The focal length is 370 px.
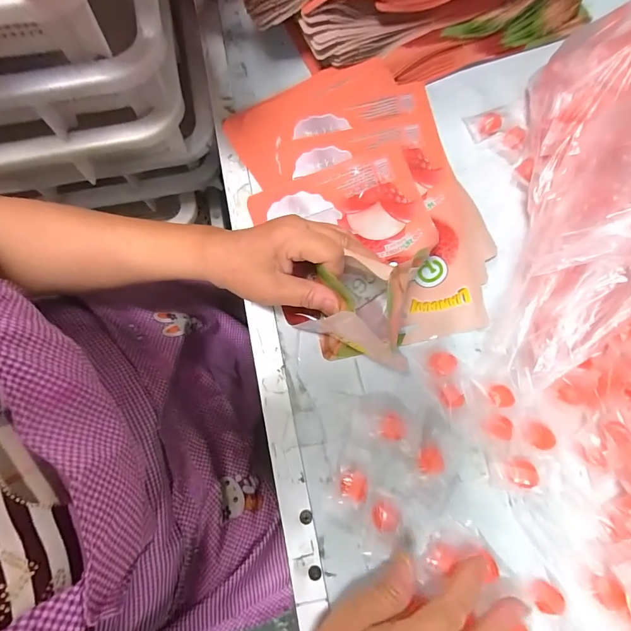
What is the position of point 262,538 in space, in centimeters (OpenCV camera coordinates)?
(-4.9, 20.7, 34.6)

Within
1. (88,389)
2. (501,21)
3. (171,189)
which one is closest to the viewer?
(88,389)

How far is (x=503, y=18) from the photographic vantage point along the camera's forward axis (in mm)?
387

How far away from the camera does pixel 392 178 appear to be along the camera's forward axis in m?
0.348

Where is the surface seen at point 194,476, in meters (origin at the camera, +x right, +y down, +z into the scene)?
(-0.111, 0.148, 0.344)

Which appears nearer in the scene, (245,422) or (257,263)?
(257,263)

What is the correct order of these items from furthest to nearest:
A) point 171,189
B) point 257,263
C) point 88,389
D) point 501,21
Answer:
point 171,189
point 501,21
point 257,263
point 88,389

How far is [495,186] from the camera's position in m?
0.374

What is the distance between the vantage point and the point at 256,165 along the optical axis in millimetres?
366

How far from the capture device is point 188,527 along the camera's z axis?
0.322 metres

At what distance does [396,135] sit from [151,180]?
31.2 centimetres

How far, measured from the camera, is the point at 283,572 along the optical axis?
1.143 ft

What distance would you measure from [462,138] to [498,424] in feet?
0.935

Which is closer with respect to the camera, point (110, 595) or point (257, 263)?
point (110, 595)

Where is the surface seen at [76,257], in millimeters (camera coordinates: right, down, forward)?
(-189, -46, 295)

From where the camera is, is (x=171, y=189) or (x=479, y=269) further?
(x=171, y=189)

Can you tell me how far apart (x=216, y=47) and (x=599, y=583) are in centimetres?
59.5

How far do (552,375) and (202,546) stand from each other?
0.336 metres

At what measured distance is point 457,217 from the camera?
34.5 cm

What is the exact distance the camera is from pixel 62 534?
18.9 cm

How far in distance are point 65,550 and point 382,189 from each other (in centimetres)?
34.2

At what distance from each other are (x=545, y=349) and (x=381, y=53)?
324mm

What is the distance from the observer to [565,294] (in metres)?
0.293
